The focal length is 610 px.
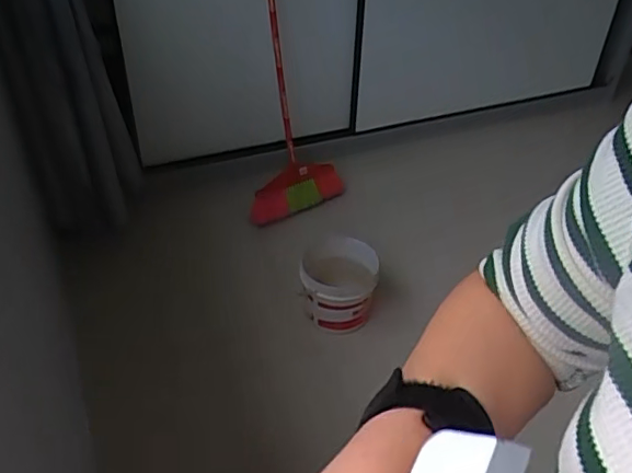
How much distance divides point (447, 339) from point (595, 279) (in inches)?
3.25

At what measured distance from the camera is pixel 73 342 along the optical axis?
2237 millimetres

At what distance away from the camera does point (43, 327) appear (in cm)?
218.0

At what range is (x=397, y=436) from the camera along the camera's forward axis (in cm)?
26.9

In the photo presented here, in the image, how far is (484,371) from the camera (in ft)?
1.037

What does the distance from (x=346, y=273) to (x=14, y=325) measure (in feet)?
3.852

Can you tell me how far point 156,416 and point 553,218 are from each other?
2.249m

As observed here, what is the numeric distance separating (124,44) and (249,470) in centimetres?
175.3

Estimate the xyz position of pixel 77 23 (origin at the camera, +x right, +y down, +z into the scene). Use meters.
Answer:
(-0.651, -0.581, 1.675)

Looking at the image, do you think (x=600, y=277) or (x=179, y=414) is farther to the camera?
(x=179, y=414)

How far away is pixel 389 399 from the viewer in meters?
0.292

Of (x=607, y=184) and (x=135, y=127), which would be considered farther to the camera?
(x=135, y=127)

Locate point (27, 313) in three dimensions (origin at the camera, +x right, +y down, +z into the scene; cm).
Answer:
(-99.1, 26.6, 212.9)

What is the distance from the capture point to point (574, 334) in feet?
1.008

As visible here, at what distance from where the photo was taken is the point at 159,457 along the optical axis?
2343 millimetres

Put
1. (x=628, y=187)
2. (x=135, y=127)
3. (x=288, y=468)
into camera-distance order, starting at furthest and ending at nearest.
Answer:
(x=288, y=468)
(x=135, y=127)
(x=628, y=187)

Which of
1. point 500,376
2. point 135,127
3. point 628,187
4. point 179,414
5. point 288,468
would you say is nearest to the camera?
point 628,187

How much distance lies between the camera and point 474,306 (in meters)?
0.345

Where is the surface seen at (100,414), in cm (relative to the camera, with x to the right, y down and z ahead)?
(-79.0, 65.2, 226.3)

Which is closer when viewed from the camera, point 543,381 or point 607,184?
point 607,184

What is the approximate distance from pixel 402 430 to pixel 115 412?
7.285ft

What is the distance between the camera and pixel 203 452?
2.441m

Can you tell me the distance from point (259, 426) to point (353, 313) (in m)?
1.051
